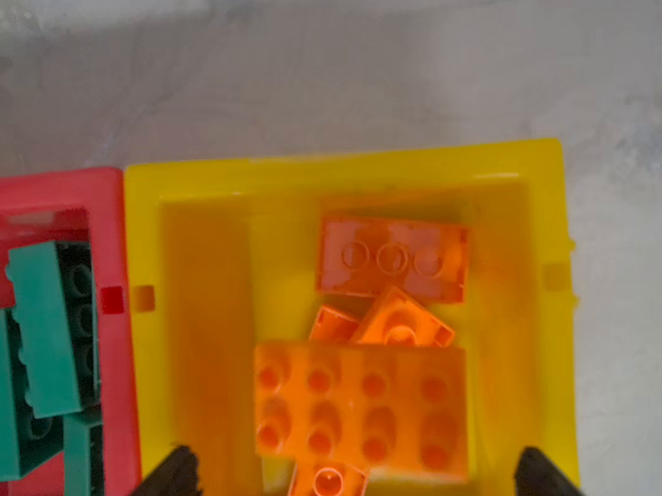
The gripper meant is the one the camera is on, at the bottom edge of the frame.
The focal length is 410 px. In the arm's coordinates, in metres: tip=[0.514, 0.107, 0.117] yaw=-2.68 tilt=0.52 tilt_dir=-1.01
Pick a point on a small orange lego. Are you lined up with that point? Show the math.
Small orange lego: at (328, 486)
Spot straight below the gripper: (358, 418)
Gap right in the picture ≈ -0.015 m
Gap up in the picture ≈ -0.041 m
Picture right, in the arm's axes = (cos(yaw), sin(yaw)) = (cos(-2.68), sin(-2.68)) = (-0.895, -0.445)
Picture up, in the arm's axes = (-sin(yaw), cos(yaw)) = (0.445, -0.895)
Move = gap right * picture right + gap up * picture up = -0.015 * (-0.895, -0.445) + (-0.041) * (0.445, -0.895) = (-0.005, 0.043) m
Goal = tip + move = (0.514, 0.107) + (-0.005, 0.043) = (0.509, 0.150) m
Length of the move = sqrt((-0.005)^2 + 0.043^2) = 0.043 m
Lined up (within 0.02 m)? 0.043 >= 0.02, so no
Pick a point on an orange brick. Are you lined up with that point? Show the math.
Orange brick: at (377, 253)
Spot straight below the gripper: (358, 418)
Gap right in the picture ≈ 0.006 m
Gap up in the picture ≈ 0.053 m
Picture right, in the arm's axes = (cos(yaw), sin(yaw)) = (cos(-2.68), sin(-2.68)) = (-0.895, -0.445)
Picture up, in the arm's axes = (-sin(yaw), cos(yaw)) = (0.445, -0.895)
Move = gap right * picture right + gap up * picture up = 0.006 * (-0.895, -0.445) + 0.053 * (0.445, -0.895) = (0.018, -0.050) m
Goal = tip + move = (0.514, 0.107) + (0.018, -0.050) = (0.532, 0.057) m
Length of the move = sqrt(0.018^2 + (-0.050)^2) = 0.053 m
Lined up (within 0.02 m)? 0.053 >= 0.02, so no
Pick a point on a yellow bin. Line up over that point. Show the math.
Yellow bin: at (195, 233)
Spot straight below the gripper: (358, 418)
Gap right in the picture ≈ -0.052 m
Gap up in the picture ≈ 0.057 m
Picture right, in the arm's axes = (cos(yaw), sin(yaw)) = (cos(-2.68), sin(-2.68)) = (-0.895, -0.445)
Picture up, in the arm's axes = (-sin(yaw), cos(yaw)) = (0.445, -0.895)
Move = gap right * picture right + gap up * picture up = -0.052 * (-0.895, -0.445) + 0.057 * (0.445, -0.895) = (0.072, -0.028) m
Goal = tip + move = (0.514, 0.107) + (0.072, -0.028) = (0.586, 0.079) m
Length of the move = sqrt(0.072^2 + (-0.028)^2) = 0.077 m
Lined up before the move (within 0.02 m)? 0.077 >= 0.02, so no
